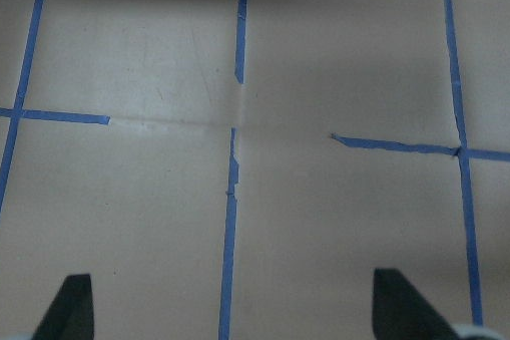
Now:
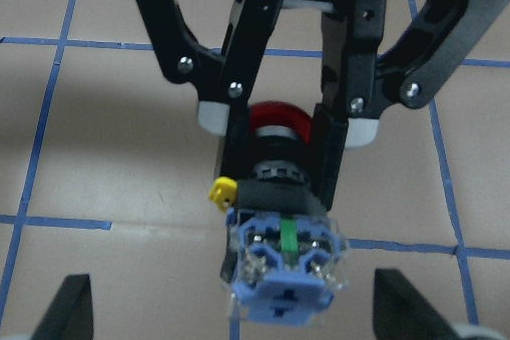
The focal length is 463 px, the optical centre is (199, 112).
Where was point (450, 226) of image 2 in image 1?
[454, 127]
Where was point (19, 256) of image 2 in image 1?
[17, 148]
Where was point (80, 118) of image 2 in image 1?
[76, 12]
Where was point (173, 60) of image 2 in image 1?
moved
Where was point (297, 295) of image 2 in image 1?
moved
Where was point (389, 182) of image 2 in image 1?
[395, 82]
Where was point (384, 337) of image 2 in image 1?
on the gripper
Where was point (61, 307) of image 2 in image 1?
on the gripper
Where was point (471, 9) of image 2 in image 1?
moved
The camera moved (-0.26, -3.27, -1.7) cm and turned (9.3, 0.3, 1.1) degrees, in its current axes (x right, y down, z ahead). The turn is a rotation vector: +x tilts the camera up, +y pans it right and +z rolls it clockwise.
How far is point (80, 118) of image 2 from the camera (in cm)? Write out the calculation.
In image 1: (76, 12)
Lens distortion: small
With the camera's turn undone = (76, 12) rotated by (-9.3, -0.3, -1.1) degrees = (75, 91)
Shift in y = 91 - 118 = -27 px
Pixels from centre = 91 - 112 = -21 px
Depth = (focal length * move down - pixels from centre * move ahead) / shift = (463 * (-3.27) - (-21) * (-1.7)) / (-27) = (-1514.01 - 35.7) / (-27) = -1549.71 / (-27) = 57.4 cm
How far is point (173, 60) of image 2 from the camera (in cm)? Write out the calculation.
In image 1: it moved, so can't triangulate
Estimated depth ~ 16.8 cm
